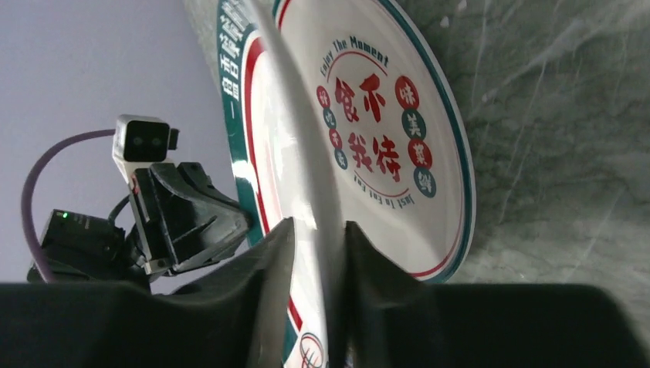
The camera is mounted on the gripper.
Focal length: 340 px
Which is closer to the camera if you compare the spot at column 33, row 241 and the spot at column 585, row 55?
spot at column 585, row 55

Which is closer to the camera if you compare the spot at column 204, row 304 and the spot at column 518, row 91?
spot at column 204, row 304

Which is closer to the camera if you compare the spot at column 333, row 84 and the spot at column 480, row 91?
spot at column 480, row 91

